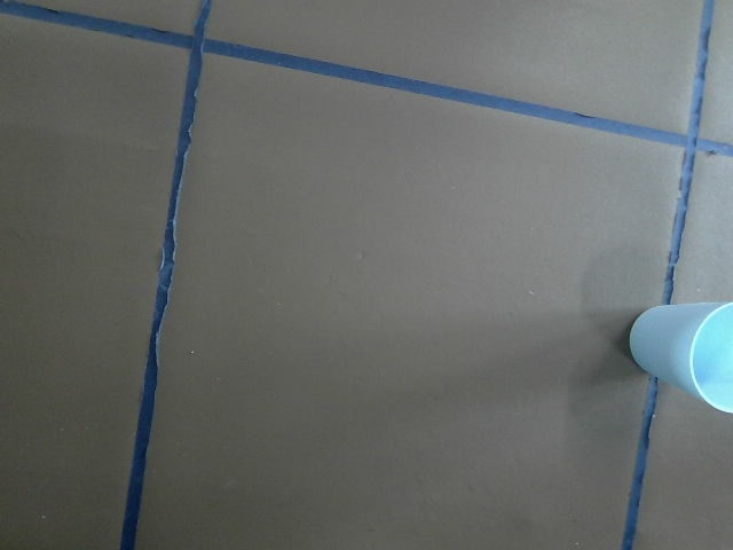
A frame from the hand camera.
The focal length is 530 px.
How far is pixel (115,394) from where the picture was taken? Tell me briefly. Pixel (115,394) sits about 39.2 centimeters away.
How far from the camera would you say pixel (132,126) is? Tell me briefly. Looks like 38.7 centimeters.
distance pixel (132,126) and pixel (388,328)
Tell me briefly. Roughly 24.1 centimeters.
